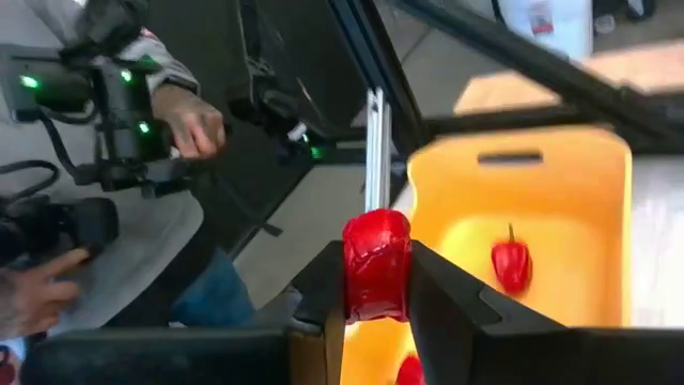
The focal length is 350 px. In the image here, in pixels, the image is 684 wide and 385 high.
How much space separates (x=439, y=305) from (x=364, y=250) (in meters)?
0.024

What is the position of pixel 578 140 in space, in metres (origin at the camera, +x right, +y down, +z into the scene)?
(0.153, -0.034, 0.222)

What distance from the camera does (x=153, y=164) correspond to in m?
0.372

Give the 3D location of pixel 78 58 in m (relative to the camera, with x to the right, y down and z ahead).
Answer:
(-0.270, -0.140, 0.355)

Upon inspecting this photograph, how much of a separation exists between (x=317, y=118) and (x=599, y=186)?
42.0 cm

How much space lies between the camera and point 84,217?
36.3 cm

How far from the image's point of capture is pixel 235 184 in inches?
82.10

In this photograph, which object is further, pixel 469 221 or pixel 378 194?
pixel 378 194

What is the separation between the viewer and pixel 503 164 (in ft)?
0.864

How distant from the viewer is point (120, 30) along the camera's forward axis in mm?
366

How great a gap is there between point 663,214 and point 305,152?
0.438 m

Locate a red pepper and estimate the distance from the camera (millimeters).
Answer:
(376,266), 90 millimeters

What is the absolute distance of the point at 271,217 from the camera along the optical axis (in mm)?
2257

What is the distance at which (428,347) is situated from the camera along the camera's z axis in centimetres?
8.2

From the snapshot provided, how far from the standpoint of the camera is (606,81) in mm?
265

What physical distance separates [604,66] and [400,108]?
0.778 ft

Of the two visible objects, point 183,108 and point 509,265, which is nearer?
point 509,265

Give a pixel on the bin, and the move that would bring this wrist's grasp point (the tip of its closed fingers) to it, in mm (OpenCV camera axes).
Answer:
(599, 193), offset (163, -19, 122)

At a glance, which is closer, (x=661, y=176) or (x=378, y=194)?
(x=661, y=176)
